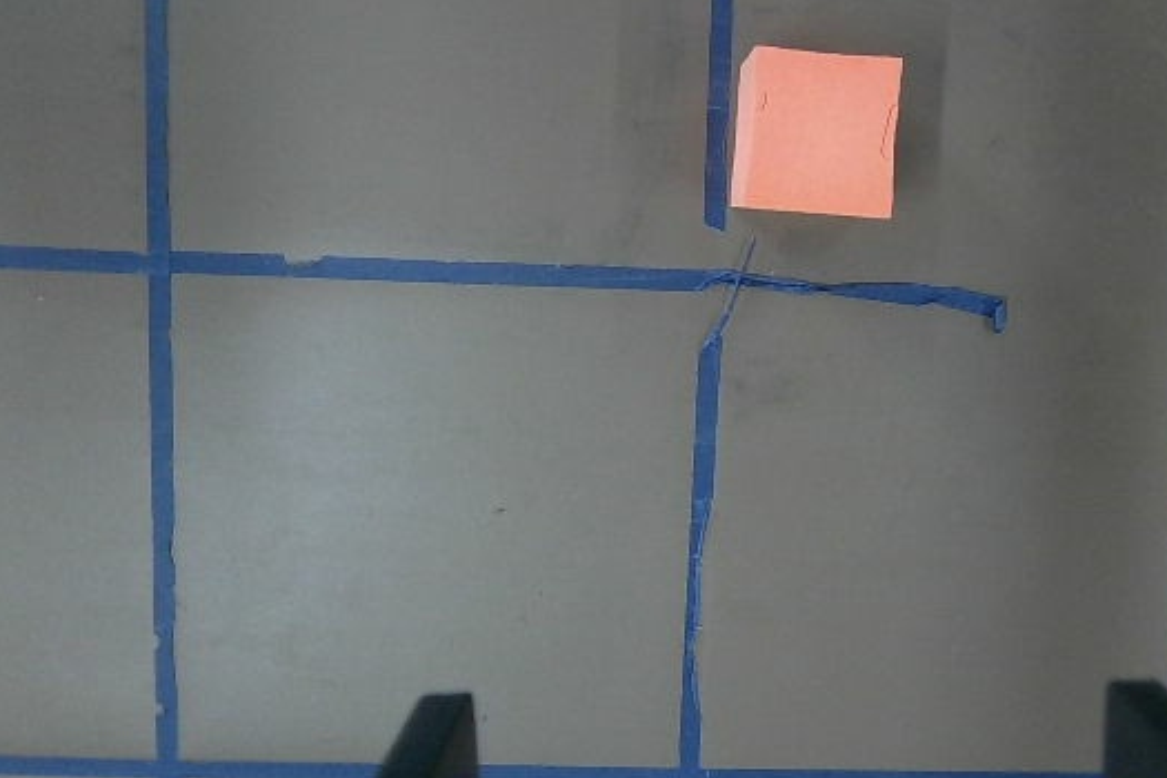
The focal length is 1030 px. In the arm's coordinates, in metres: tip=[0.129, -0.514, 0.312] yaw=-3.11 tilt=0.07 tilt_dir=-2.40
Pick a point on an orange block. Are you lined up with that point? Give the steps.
Orange block: at (814, 152)
Spot straight below the gripper: (702, 427)
Offset right in the image ≈ 0.045 m
Offset up in the image ≈ 0.116 m
Image right, in the arm's axes = (cos(yaw), sin(yaw)) = (cos(-3.11), sin(-3.11)) = (-1.000, -0.032)
Image up, in the arm's axes = (-sin(yaw), cos(yaw)) = (0.032, -1.000)
Move = offset right × image right + offset up × image up = 0.045 × (-1.000, -0.032) + 0.116 × (0.032, -1.000) = (-0.041, -0.117) m
Target = tip + move = (0.129, -0.514) + (-0.041, -0.117) = (0.088, -0.631) m
Distance to move = √((-0.041)² + (-0.117)²) = 0.124 m
Lined up (within 0.02 m)? 0.124 ≥ 0.02, so no
